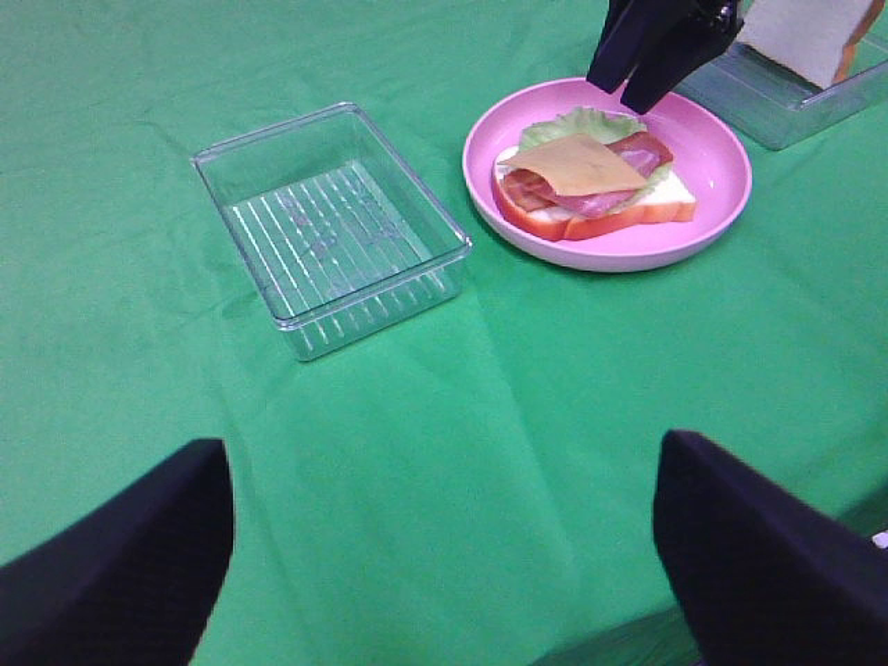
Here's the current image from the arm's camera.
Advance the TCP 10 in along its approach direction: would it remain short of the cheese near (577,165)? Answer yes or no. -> Yes.
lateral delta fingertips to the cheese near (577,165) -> Right 4.2 in.
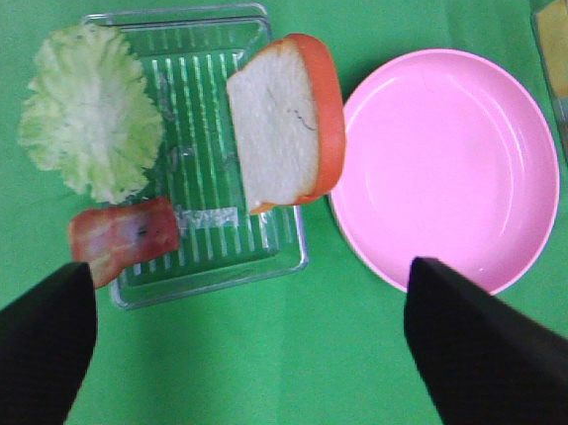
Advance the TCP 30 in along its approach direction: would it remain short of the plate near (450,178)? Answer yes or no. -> No.
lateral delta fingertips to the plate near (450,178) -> Right 7.1 in.
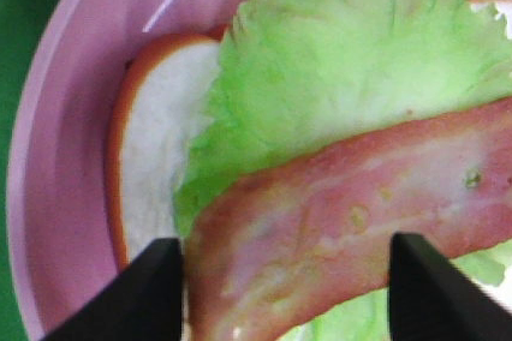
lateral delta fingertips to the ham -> Right 0.1 in.
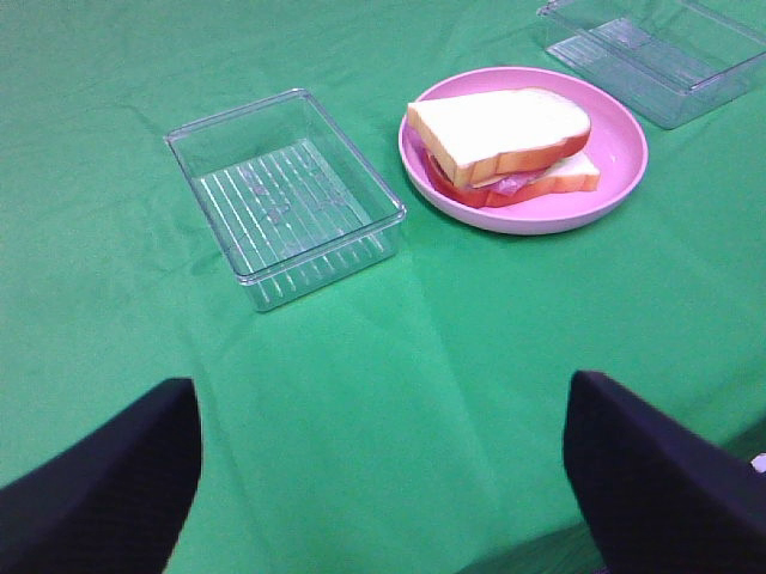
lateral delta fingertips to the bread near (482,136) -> Right 3.5 in.
